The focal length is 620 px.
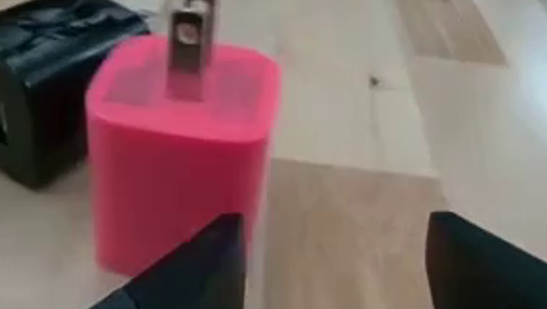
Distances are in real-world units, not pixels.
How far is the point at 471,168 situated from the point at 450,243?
0.088m

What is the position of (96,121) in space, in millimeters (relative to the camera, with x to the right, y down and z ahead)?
(-30, -6, 106)

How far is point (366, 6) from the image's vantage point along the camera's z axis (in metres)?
0.263

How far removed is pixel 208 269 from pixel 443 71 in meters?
0.164

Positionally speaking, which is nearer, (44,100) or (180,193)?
(180,193)

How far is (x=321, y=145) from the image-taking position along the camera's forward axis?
173 millimetres

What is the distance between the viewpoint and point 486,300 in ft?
0.268

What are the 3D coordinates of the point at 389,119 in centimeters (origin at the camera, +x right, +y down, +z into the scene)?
(3.6, -1.1, 19.0)

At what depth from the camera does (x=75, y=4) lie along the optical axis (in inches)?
6.04

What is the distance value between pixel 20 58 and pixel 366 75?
11.9 centimetres

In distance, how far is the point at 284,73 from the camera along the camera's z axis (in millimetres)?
205

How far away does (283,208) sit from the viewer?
0.150m

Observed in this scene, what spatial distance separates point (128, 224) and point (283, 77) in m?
0.099

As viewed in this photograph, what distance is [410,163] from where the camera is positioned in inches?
6.79

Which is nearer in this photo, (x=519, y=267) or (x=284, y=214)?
(x=519, y=267)

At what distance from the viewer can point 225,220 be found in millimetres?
103

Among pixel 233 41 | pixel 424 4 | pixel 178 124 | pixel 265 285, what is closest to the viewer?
pixel 178 124
